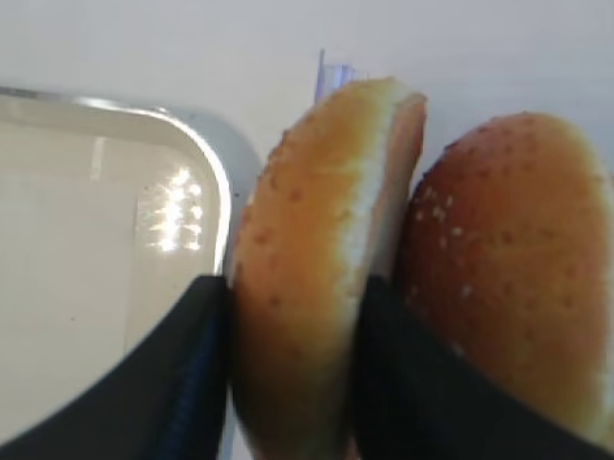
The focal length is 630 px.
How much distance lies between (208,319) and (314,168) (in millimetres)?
30

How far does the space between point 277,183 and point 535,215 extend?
4.8cm

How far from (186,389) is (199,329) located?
16mm

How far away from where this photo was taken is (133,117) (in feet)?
0.64

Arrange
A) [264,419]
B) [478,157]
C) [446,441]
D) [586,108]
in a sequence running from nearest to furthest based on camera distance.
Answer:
[446,441] → [264,419] → [478,157] → [586,108]

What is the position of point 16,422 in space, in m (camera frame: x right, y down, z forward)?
(-0.099, 0.065, 0.219)

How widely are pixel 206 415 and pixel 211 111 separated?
13.3 centimetres

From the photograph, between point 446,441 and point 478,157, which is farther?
point 478,157

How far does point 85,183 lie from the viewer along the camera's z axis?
0.692ft

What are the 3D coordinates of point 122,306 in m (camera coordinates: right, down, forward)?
(-0.062, 0.025, 0.214)

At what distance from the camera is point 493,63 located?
202mm

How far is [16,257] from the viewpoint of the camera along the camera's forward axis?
215mm

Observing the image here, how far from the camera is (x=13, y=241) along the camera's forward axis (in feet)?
0.70

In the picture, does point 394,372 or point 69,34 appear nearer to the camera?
point 394,372

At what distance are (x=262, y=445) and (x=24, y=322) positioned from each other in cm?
13.7

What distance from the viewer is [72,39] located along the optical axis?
210 mm

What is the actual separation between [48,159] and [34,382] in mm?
76

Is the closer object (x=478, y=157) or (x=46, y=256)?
(x=478, y=157)

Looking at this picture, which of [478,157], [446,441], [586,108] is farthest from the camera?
[586,108]

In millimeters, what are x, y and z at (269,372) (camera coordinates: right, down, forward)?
(-6, 23, 106)

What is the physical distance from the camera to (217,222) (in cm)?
20.9

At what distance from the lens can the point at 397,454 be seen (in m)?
0.08

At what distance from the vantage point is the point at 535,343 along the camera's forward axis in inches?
4.41
